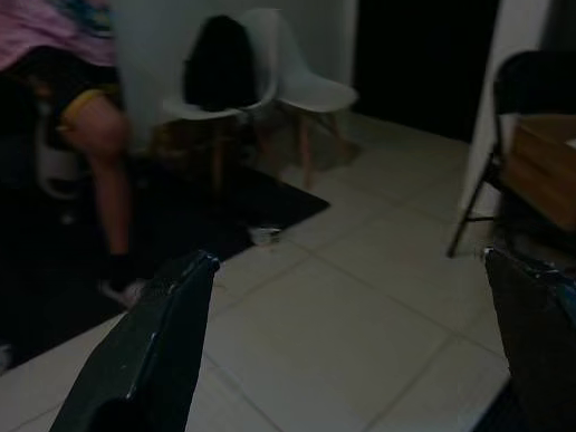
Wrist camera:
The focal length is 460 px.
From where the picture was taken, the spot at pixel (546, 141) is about 103 cm away.
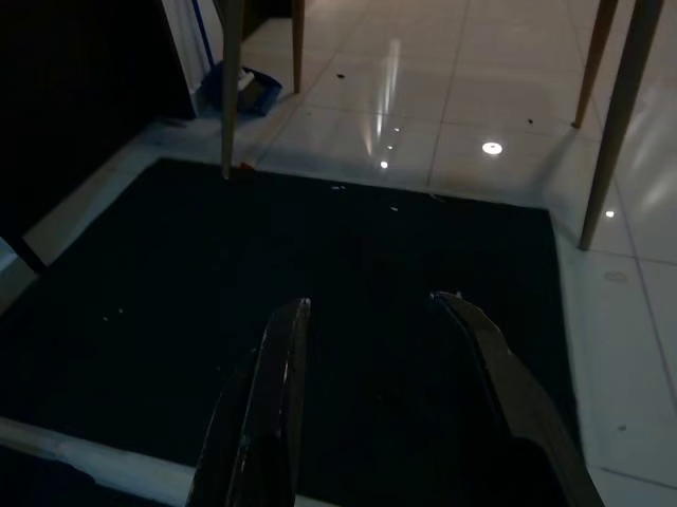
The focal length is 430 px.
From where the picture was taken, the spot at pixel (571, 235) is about 115 cm away.
